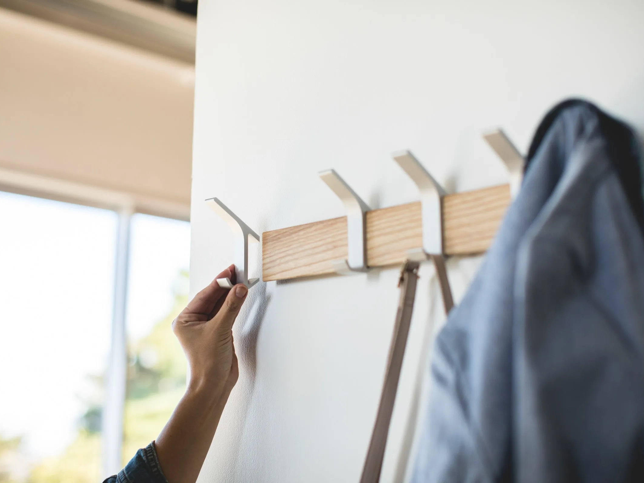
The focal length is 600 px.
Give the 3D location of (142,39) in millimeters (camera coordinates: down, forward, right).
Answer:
(-961, 2862, -854)

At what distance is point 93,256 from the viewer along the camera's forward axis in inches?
110

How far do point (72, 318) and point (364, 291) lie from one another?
2315 millimetres

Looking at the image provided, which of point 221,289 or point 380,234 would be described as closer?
point 380,234

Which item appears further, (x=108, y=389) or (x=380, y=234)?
(x=108, y=389)

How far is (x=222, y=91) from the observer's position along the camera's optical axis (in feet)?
3.25

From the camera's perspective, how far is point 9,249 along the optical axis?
100 inches

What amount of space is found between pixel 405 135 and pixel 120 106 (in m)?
2.37

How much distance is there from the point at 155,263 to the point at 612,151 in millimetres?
2723

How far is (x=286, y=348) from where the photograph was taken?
801 mm

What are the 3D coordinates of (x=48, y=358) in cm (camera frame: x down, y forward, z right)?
(51, 260, -119)

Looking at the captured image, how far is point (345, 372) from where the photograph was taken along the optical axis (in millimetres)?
720

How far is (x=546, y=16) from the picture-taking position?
0.60 meters

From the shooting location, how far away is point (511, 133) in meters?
0.61

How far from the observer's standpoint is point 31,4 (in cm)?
255

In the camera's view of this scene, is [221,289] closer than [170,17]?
Yes

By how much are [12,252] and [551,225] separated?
8.53 ft

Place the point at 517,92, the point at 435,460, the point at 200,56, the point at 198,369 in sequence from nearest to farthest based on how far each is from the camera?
the point at 435,460 < the point at 517,92 < the point at 198,369 < the point at 200,56

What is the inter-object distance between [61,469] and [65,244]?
97 centimetres

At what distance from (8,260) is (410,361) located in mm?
2367

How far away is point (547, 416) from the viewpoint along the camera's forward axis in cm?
39

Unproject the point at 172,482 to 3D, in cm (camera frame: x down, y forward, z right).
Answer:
(33, 83, -21)

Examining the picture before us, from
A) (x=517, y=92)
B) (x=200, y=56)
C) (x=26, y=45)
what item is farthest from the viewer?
(x=26, y=45)
